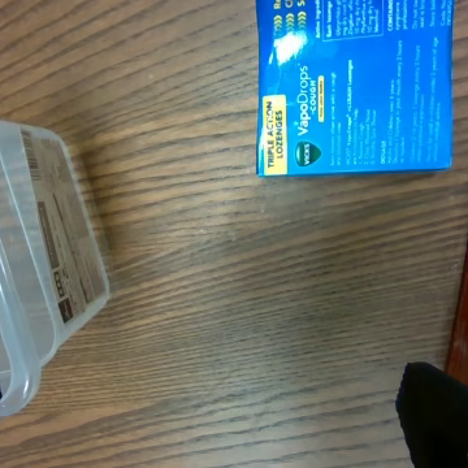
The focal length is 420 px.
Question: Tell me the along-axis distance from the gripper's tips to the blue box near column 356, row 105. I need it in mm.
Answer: 112 mm

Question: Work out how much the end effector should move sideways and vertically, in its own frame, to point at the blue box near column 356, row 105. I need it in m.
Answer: right by 0.07 m and up by 0.05 m

